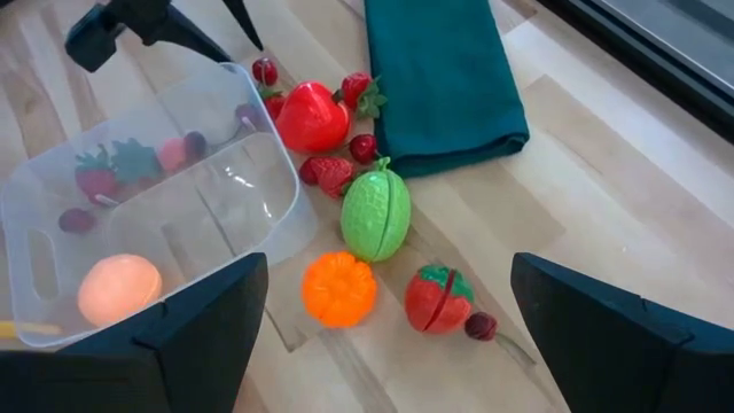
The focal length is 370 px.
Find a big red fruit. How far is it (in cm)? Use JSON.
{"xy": [439, 296], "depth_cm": 23.6}
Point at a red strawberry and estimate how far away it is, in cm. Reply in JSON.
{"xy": [333, 168], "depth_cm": 29.1}
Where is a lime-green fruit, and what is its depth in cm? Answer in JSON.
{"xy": [375, 210], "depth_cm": 25.7}
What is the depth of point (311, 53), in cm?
36.7
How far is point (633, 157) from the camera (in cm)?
28.7
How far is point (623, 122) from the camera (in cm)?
29.8
